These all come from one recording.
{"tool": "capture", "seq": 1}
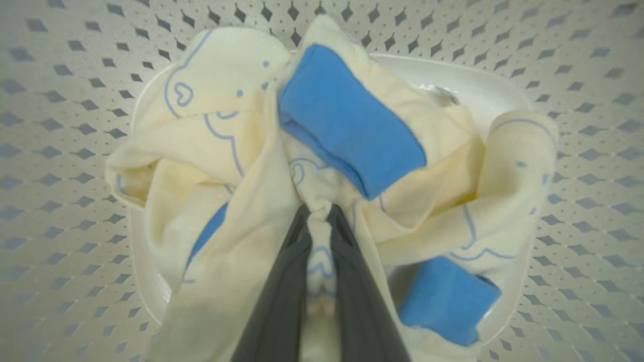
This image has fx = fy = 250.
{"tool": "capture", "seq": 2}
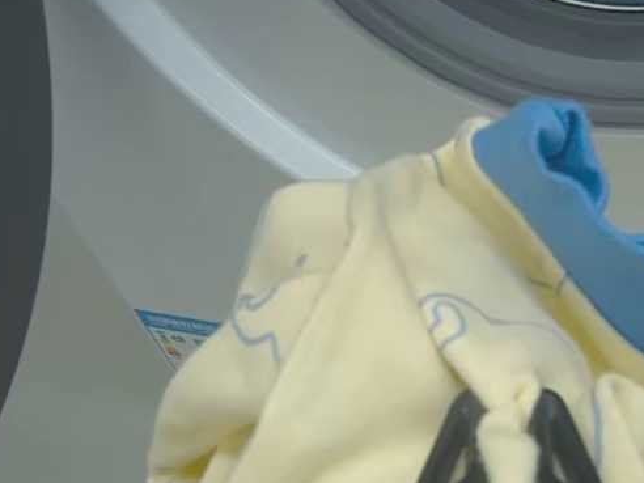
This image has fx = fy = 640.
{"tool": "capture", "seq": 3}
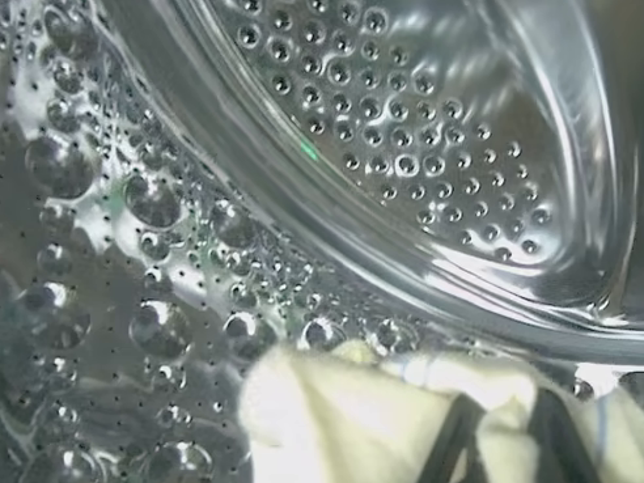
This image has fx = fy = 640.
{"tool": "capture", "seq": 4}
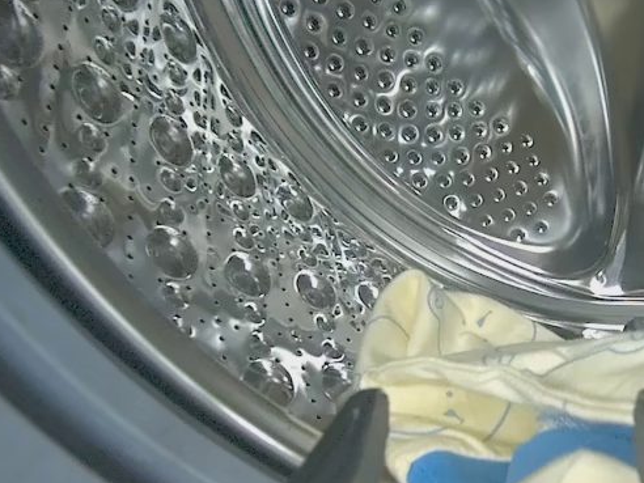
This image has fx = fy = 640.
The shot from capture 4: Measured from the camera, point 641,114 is 351 millimeters away.
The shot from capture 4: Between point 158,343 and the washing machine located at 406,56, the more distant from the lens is the washing machine located at 406,56.
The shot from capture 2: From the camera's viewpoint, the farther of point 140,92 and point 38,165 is point 140,92.
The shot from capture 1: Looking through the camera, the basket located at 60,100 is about 113 millimeters away.
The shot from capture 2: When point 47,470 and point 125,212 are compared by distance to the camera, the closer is point 125,212.
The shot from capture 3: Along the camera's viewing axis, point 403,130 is 350 millimeters out.
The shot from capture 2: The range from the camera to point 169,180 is 361 millimeters.
